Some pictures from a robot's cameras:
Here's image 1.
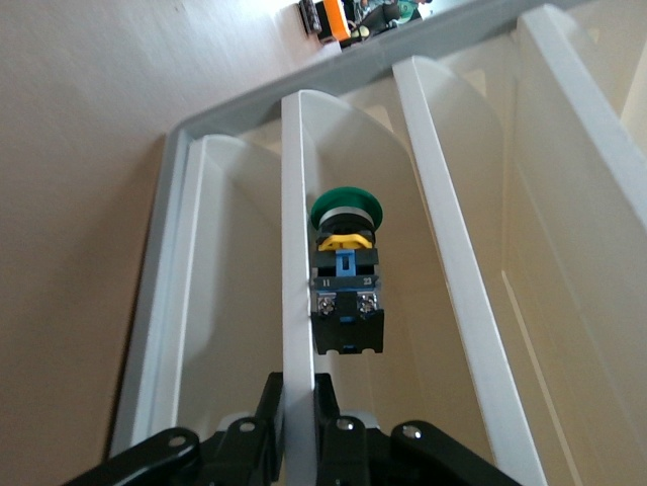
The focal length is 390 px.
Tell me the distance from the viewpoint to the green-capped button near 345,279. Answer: The depth is 6.0 in.
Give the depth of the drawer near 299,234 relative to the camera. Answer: 6.8 in.
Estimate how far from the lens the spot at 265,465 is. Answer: That's 4.5 in.
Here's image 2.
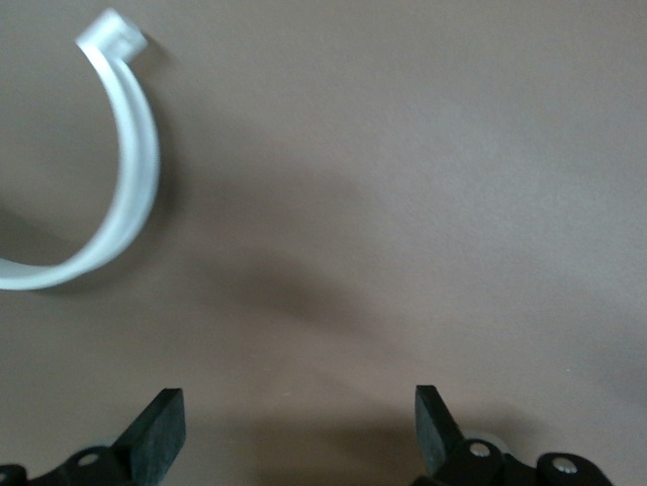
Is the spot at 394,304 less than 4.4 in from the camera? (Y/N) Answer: N.
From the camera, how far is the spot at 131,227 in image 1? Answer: Depth: 7.7 in.
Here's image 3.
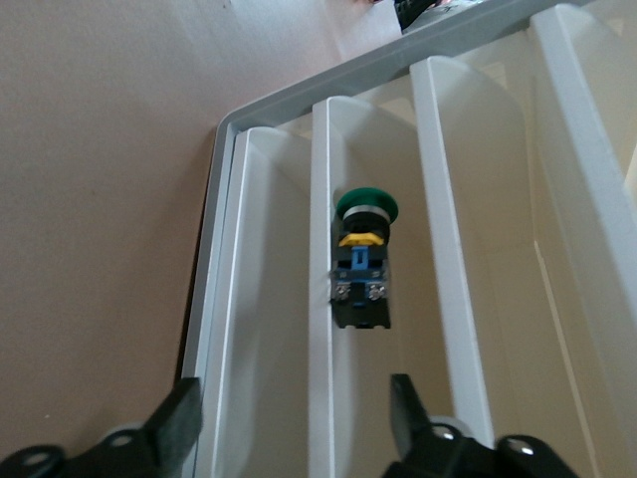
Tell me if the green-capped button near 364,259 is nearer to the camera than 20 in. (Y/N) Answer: Y.
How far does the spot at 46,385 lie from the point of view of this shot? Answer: Estimated at 6.1 in.
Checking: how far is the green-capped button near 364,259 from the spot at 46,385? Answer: 5.7 in or so.
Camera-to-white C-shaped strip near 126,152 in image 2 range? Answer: That's 7.9 in.
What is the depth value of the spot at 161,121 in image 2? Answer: 8.6 in from the camera.
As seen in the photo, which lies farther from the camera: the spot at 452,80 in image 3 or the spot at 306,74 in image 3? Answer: The spot at 306,74 in image 3.
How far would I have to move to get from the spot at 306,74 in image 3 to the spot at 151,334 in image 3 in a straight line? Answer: ~14.2 in
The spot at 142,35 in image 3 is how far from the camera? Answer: It's about 9.2 in away.
